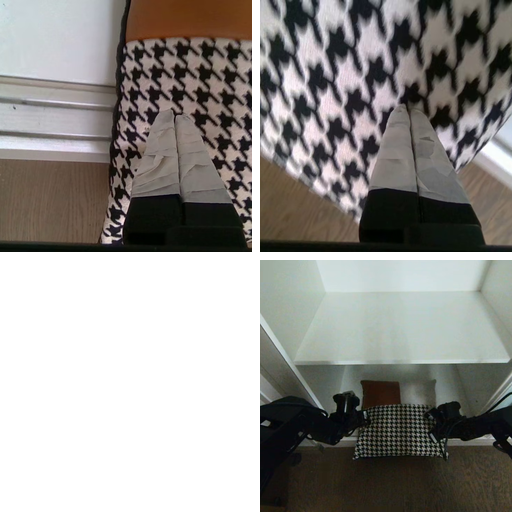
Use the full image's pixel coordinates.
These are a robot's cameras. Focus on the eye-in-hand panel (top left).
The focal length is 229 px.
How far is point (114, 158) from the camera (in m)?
0.23
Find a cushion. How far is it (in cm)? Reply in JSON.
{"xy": [240, 140], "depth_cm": 21.6}
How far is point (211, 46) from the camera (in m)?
0.21
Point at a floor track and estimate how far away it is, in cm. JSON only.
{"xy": [37, 119], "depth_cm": 28.7}
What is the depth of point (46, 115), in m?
0.29
